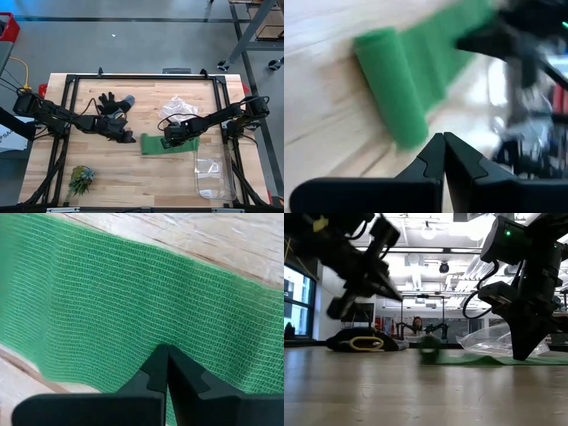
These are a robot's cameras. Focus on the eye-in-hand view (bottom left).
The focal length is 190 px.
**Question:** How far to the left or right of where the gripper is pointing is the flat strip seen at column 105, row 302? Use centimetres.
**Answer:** The side offset from the fingertips to the flat strip seen at column 105, row 302 works out to 3.6 centimetres to the left.

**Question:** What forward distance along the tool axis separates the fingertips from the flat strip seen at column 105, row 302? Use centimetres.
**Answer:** Along where the gripper points, the separation between its tips and the flat strip seen at column 105, row 302 is 1.1 centimetres.

